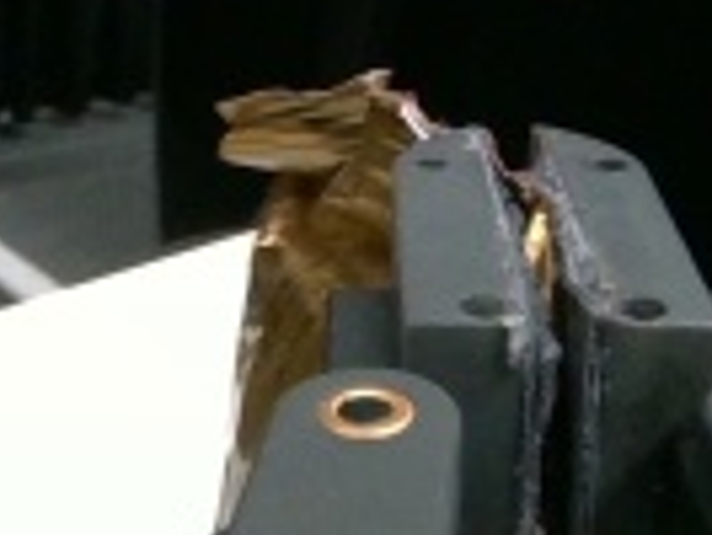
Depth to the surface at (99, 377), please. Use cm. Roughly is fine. Roughly 49 centimeters from the viewpoint.
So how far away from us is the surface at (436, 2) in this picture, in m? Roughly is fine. About 1.64 meters.
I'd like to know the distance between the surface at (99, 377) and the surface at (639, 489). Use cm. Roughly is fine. roughly 43 centimeters
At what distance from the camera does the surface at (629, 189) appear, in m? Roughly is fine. Looks like 0.10 meters.
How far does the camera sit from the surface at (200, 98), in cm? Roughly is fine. 166 centimeters from the camera.
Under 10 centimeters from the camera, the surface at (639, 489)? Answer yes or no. Yes
